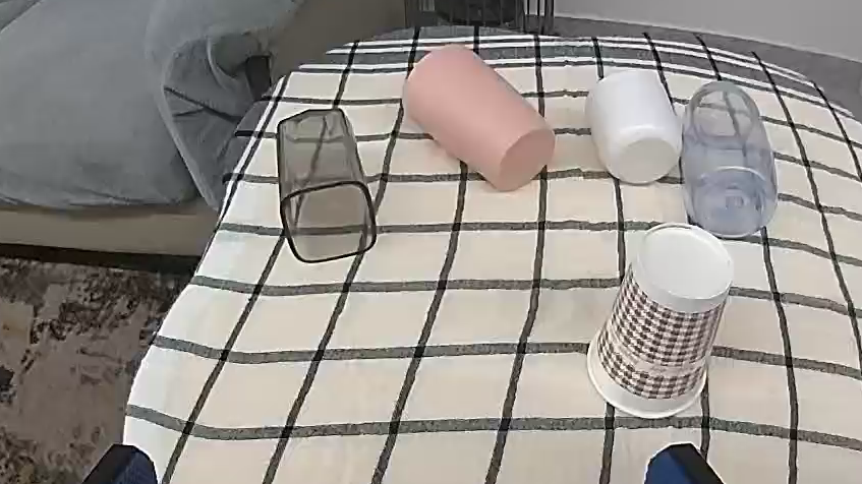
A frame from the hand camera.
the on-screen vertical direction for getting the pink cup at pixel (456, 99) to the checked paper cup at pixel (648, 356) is down
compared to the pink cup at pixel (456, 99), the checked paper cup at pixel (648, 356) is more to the right in this shot.
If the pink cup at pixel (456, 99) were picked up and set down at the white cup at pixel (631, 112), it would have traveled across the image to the right.
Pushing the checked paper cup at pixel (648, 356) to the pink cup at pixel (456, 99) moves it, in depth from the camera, farther
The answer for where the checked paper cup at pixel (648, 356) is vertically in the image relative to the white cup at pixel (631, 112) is down.
